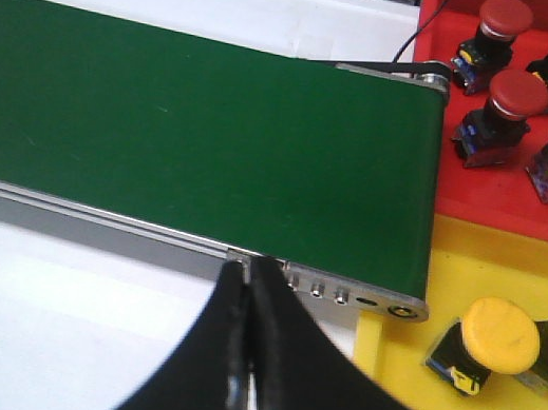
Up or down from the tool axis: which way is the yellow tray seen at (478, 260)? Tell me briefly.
Shift down.
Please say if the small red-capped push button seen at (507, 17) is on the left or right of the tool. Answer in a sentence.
Compared with the jaws, the small red-capped push button seen at (507, 17) is off to the right.
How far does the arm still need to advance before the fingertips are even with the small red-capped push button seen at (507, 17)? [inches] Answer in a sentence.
The approach-axis offset between the TCP and the small red-capped push button seen at (507, 17) is 11.9 inches.
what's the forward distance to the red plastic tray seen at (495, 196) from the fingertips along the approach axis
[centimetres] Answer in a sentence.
Measured along the approach axis, the fingertips are short of the red plastic tray seen at (495, 196) by 25.9 centimetres.
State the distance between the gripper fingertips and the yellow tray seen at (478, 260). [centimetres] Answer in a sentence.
The Euclidean distance from the gripper fingertips to the yellow tray seen at (478, 260) is 29.6 centimetres.
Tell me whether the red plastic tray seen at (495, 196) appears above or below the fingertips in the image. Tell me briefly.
In the image, the red plastic tray seen at (495, 196) is above the fingertips.
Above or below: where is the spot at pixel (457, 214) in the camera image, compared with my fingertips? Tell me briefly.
The spot at pixel (457, 214) appears above the fingertips in the camera image.
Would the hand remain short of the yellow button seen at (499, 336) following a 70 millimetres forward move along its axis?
yes
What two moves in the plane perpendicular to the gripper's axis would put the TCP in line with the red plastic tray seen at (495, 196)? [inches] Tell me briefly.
The gripper should go 7.2 inches right and 3.6 inches down.
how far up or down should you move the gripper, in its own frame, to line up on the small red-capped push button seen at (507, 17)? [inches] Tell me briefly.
It's 1.3 inches up.
